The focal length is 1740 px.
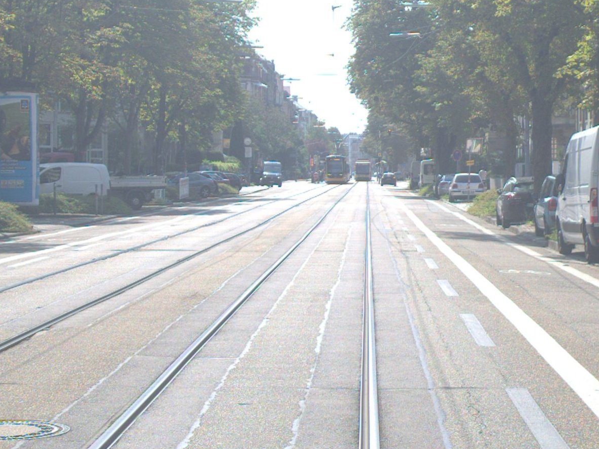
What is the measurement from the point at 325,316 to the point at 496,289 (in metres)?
4.94

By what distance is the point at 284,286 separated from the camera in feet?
73.7

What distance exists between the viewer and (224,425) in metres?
10.4

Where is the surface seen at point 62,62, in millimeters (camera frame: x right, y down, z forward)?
(-7700, -5255, 56812)

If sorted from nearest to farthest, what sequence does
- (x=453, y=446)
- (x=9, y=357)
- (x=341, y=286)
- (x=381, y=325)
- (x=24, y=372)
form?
(x=453, y=446)
(x=24, y=372)
(x=9, y=357)
(x=381, y=325)
(x=341, y=286)

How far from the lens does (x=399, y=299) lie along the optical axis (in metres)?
20.1

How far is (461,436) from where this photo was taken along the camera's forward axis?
9.83 metres

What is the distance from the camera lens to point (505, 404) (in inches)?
442

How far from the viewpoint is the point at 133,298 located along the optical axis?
20.4 meters

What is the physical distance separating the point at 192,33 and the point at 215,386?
198 ft

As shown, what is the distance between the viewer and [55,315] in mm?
17823

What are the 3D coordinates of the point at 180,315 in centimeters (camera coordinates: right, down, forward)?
(-121, 93, 1787)

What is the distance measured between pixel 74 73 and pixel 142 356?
4221 cm

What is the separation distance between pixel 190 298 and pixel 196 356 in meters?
6.03

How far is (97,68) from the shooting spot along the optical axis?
2383 inches

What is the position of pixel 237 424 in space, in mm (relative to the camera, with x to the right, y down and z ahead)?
(-368, 1179, 10341)

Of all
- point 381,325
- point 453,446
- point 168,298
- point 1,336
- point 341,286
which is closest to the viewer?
point 453,446

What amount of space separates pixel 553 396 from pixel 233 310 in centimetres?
722

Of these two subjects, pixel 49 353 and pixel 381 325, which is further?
pixel 381 325

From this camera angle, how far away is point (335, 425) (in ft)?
33.7

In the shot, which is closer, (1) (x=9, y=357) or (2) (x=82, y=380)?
(2) (x=82, y=380)

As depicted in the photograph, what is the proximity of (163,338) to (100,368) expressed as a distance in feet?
7.19
